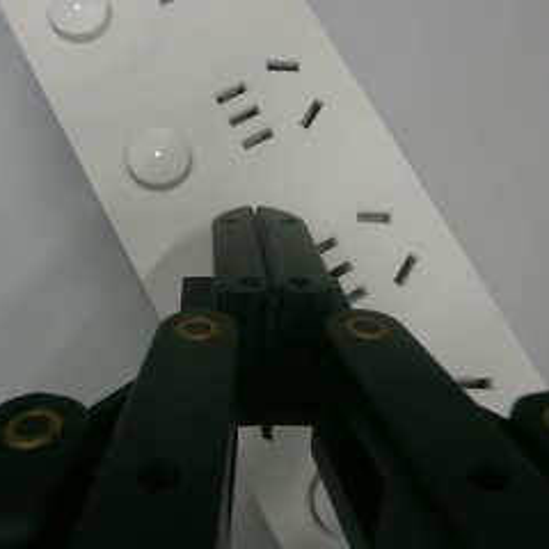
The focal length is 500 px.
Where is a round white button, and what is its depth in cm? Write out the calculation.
Pixel: (161, 152)
Edge pixels: (126, 158), (191, 158)
Apparent span = 191 - 126 = 65 px
Real span ≈ 1.4 cm
Distance = focal length × real span / apparent span = 500 × 1.4 / 65 = 10.8 cm
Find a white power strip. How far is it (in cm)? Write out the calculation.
Pixel: (211, 106)
Edge pixels: (142, 276), (383, 127)
Apparent span = √((383 - 142)² + (276 - 127)²) = 283 px
Real span ≈ 6.6 cm
Distance = focal length × real span / apparent span = 500 × 6.6 / 283 = 11.7 cm
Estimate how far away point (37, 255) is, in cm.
13.9
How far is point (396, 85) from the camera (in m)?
0.15
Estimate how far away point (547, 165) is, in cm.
14.7
